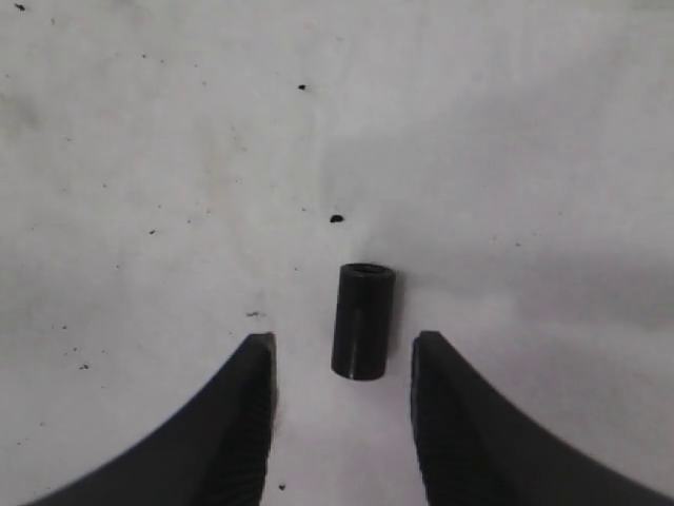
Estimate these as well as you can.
Distance of the black sleeve near (364,320) relative to the spot at (474,26) in cm? Just the number.
Answer: 9.6
Work out how far the spot at (177,28) is from the spot at (658,211). Answer in cm. Just the number.
Answer: 16.4
Report the depth value at the black sleeve near (364,320). Answer in cm. Just the number.
Answer: 15.9
Work out how far the spot at (177,28) is from the camera's viewpoint. Answer in cm. Just the number.
Answer: 17.6
how far past the spot at (478,438) is the spot at (602,80), depth-wise
Answer in cm. Just the number.
Answer: 7.8
Checking: how far is the spot at (457,130) from my camera right now in cm? Just the number.
Answer: 16.2
What's the camera's distance to the spot at (474,26) in cm? Just the number.
Answer: 15.9
Report the depth value at the spot at (468,244). Answer in cm. Just the number.
Answer: 16.5
